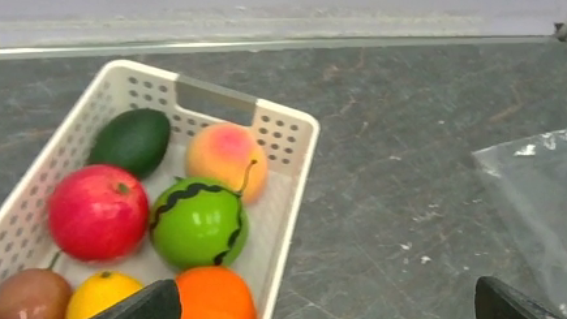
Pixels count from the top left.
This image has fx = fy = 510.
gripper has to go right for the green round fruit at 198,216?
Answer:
no
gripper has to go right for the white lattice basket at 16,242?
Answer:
no
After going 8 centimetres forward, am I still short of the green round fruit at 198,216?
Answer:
yes
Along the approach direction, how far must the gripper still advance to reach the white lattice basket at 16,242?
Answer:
Still 16 centimetres.
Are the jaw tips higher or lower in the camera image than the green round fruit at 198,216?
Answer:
In the camera image, the jaw tips appear lower than the green round fruit at 198,216.
